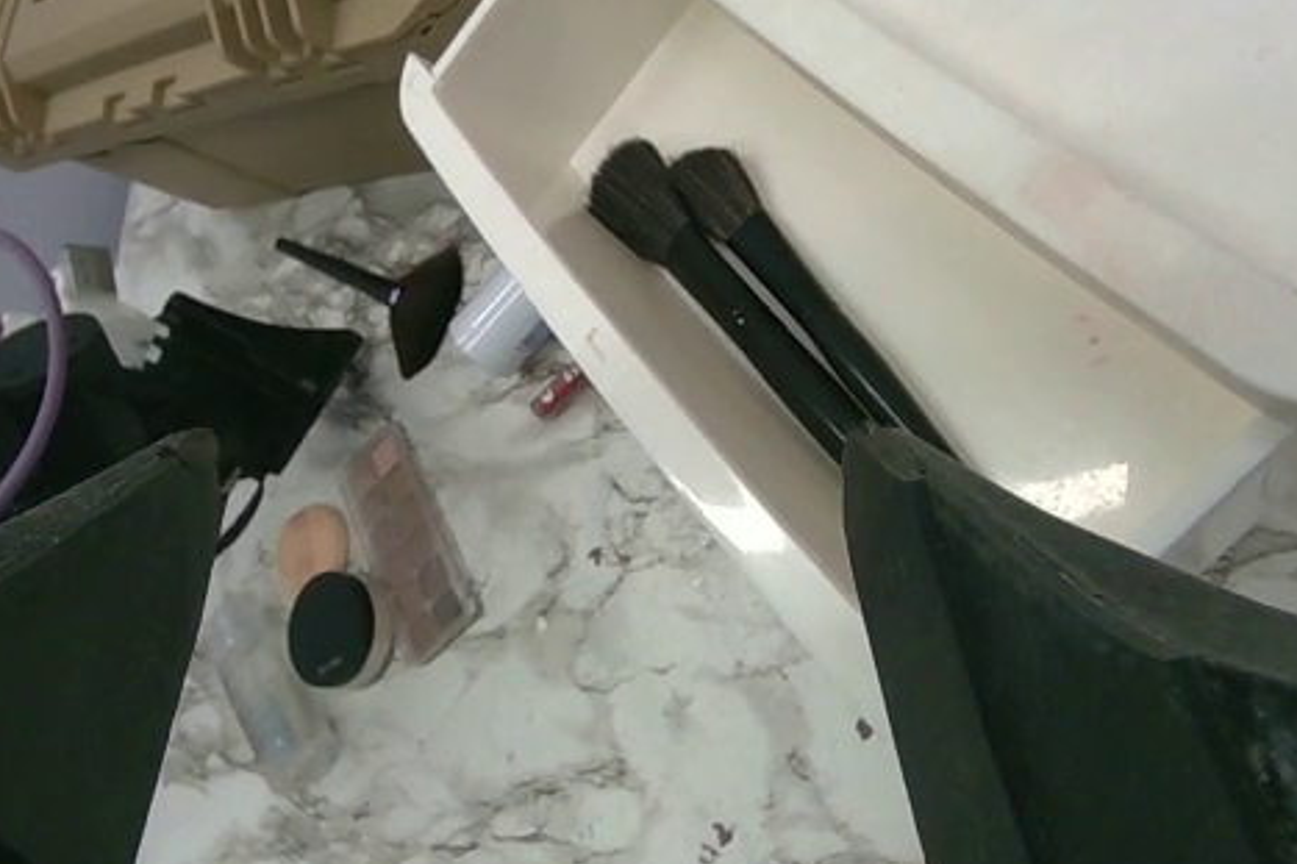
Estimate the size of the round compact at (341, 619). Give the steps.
True span ≈ 6.0 cm
Edges: (341, 573), (341, 687)
Span in the image = 687 − 573 = 114 px
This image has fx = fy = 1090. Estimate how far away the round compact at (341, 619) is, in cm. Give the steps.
Depth = focal length × true span ÷ span in the image = 1090 × 6.0 ÷ 114 = 57.4 cm
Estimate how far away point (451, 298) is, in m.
0.641
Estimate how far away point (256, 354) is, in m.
0.585
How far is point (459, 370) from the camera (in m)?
0.623
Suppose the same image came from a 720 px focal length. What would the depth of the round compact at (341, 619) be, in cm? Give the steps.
Depth = focal length × true span ÷ span in the image = 720 × 6.0 ÷ 114 = 37.9 cm
